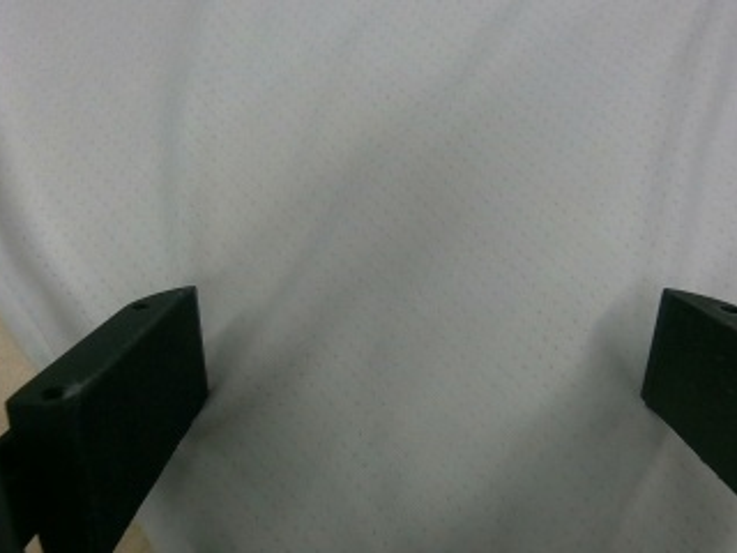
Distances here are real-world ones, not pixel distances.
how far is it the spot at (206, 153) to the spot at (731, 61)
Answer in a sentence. The vector from the spot at (206, 153) to the spot at (731, 61) has a length of 131 millimeters.
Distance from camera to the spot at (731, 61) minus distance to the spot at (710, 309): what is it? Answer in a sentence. Along the optical axis, the spot at (731, 61) is offset behind the spot at (710, 309) by 45 millimeters.
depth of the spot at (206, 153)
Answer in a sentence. Along the camera's viewing axis, the spot at (206, 153) is 118 millimeters out.
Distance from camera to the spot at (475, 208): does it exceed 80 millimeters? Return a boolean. true
